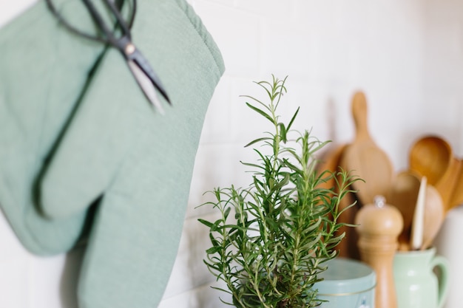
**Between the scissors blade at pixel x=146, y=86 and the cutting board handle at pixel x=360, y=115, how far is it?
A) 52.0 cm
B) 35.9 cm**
A)

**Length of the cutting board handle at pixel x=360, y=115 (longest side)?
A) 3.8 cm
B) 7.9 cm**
B)

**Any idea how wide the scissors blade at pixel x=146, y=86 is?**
1.3 cm

